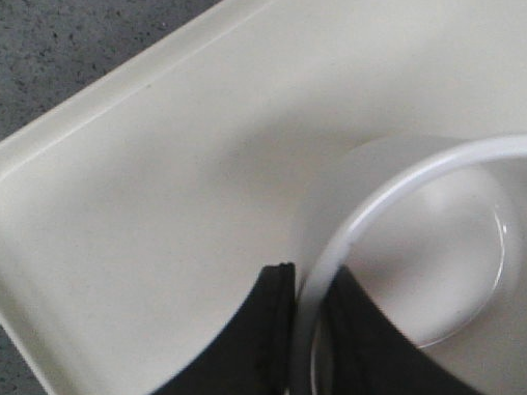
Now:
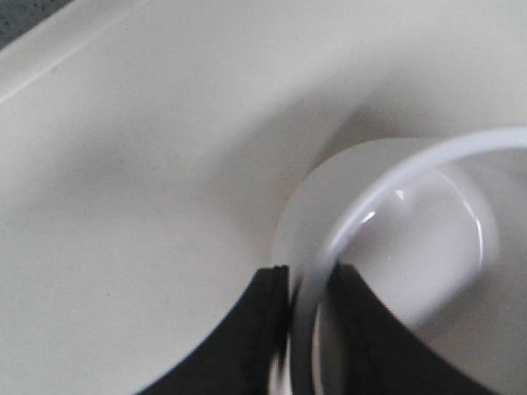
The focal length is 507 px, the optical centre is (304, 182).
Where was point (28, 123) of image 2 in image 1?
[127, 125]
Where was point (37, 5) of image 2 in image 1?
[137, 38]
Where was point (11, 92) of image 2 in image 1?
[116, 101]
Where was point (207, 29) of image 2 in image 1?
[264, 56]
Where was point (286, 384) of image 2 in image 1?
hidden
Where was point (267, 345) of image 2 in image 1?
on the gripper
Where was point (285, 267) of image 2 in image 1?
on the gripper
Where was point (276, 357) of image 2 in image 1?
on the gripper
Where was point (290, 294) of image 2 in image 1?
on the gripper
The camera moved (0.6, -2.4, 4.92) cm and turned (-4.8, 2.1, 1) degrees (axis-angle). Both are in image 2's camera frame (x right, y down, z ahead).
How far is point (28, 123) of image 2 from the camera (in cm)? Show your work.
Match in image 1: (127, 125)
Lens distortion: small
Without the rotation = (127, 125) rotated by (4.8, -2.1, -1) degrees = (102, 84)
Disparity in x = 102 − 28 = 74 px
Pixels from centre = 102 − 304 = -202 px
Depth = (focal length × move right − pixels from centre × move ahead) ÷ disparity = (507 × 0.6 − (-202) × 4.92) ÷ 74 = (304.2 − (-993.84)) ÷ 74 = 1298.04 ÷ 74 = 17.5 cm
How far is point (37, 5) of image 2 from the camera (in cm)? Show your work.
Match in image 1: (137, 38)
Lens distortion: small
Without the rotation = (137, 38) rotated by (4.8, -2.1, -1) degrees = (108, -8)
Disparity in x = 108 − 37 = 71 px
Pixels from centre = 108 − 304 = -196 px
Depth = (focal length × move right − pixels from centre × move ahead) ÷ disparity = (507 × 0.6 − (-196) × 4.92) ÷ 71 = (304.2 − (-964.32)) ÷ 71 = 1268.52 ÷ 71 = 17.9 cm
